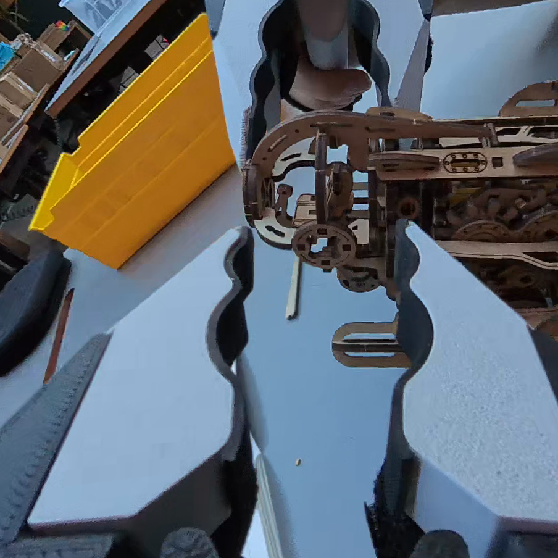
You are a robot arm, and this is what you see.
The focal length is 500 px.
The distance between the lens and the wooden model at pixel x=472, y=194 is 15.2 cm.
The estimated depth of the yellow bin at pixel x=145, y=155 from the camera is 53.0 cm.
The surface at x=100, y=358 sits 9.1 cm from the camera.
